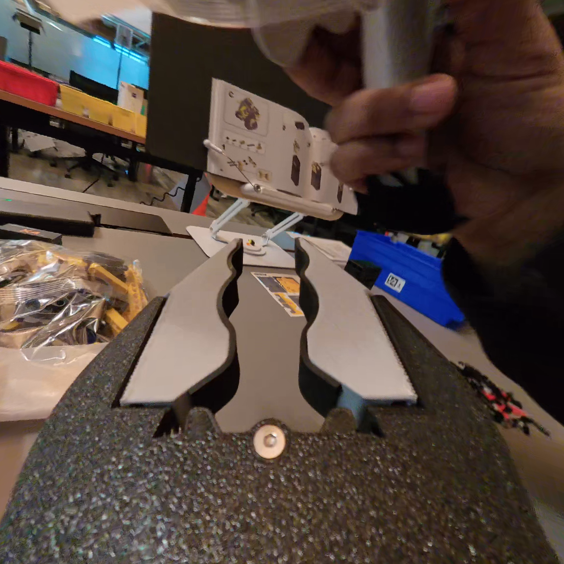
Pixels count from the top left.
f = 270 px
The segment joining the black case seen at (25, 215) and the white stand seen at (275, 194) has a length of thirty-three centimetres.
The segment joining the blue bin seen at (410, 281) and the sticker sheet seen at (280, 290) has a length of thirty-four centimetres.
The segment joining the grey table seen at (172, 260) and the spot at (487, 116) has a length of thirty-nine centimetres.
